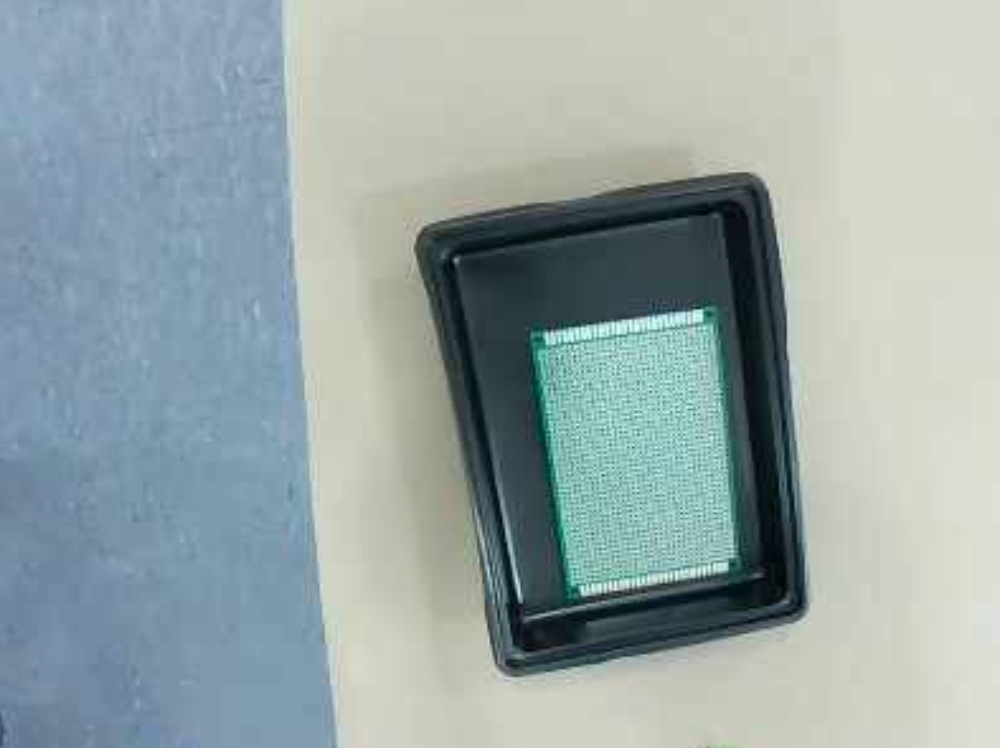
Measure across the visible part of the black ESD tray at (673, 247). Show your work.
True size: about 13.3 cm
Opposite edges: (463, 451), (788, 392)
Size in pixels = sqrt((788 - 463)^2 + (451 - 392)^2) = 330 px
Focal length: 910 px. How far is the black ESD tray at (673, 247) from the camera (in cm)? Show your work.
Depth = focal length * true size / size in pixels = 910 * 13.3 / 330 = 36.7 cm
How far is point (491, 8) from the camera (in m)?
0.338
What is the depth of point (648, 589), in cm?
40.3
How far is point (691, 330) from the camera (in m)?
0.369
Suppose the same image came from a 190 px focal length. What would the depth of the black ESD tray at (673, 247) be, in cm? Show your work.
Depth = focal length * true size / size in pixels = 190 * 13.3 / 330 = 7.7 cm
